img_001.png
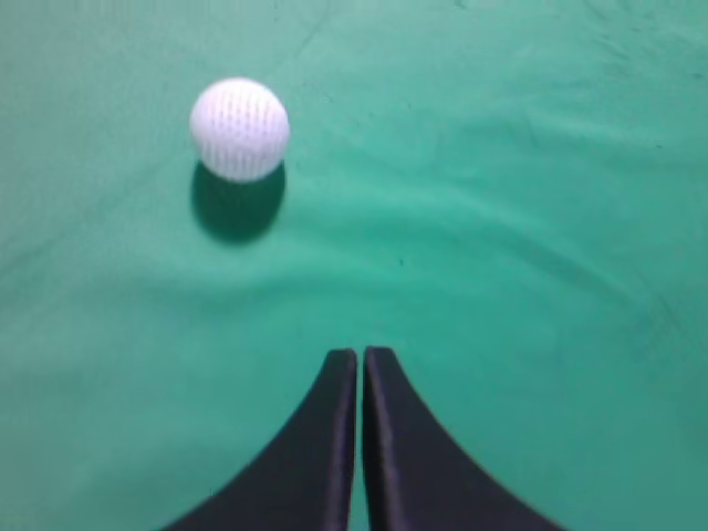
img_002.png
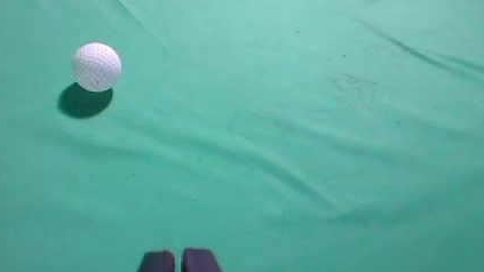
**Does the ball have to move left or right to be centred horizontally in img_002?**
right

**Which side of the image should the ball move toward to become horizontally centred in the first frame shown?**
right

